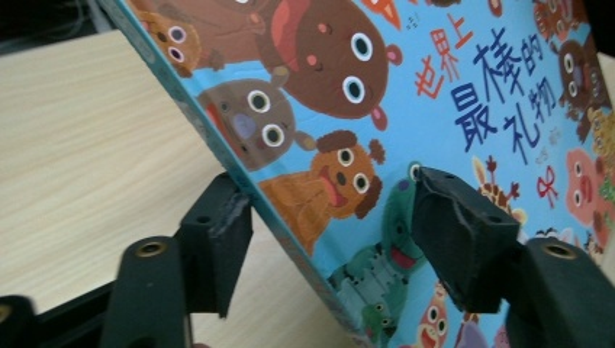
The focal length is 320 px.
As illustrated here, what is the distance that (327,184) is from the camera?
0.092 m

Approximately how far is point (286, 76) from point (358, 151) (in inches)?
1.24

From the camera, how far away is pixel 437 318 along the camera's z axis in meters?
0.122

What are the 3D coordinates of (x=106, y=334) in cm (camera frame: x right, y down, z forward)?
(-3.0, 2.4, 4.6)

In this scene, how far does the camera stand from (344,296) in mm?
109

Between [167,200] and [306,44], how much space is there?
0.595 feet

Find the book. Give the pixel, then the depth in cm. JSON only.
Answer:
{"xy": [348, 87], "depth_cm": 9.9}

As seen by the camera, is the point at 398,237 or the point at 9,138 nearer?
the point at 398,237

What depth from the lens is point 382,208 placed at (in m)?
0.101

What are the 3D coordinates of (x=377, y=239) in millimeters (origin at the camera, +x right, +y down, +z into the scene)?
(22, 21, 99)

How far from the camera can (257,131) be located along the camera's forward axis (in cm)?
8.3

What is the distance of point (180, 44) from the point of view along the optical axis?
77mm

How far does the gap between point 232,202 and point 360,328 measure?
0.221 ft

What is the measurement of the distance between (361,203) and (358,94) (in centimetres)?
3.5

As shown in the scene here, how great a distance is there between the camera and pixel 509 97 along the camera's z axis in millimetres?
169

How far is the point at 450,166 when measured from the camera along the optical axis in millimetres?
131

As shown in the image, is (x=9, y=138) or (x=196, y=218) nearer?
(x=196, y=218)

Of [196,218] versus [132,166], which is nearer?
[196,218]
